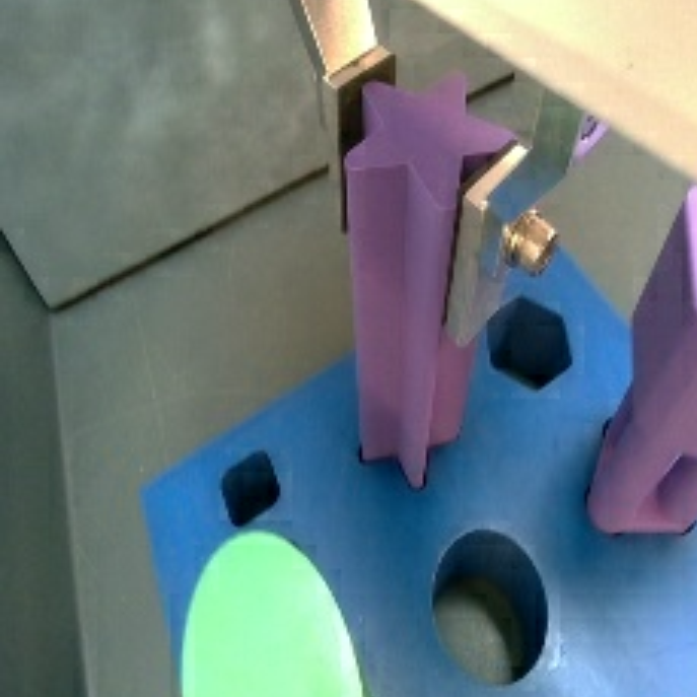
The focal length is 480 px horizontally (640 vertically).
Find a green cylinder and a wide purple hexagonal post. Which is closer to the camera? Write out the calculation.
Green cylinder: pixel (275, 646), depth ~ 8.2 cm
Wide purple hexagonal post: pixel (686, 372), depth ~ 12.0 cm
Depths: 8.2 < 12.0
Closer: green cylinder
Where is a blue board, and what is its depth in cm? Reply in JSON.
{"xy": [305, 485], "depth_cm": 20.8}
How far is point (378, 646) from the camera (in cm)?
17.7
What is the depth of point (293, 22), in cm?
35.0
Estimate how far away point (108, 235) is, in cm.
33.0
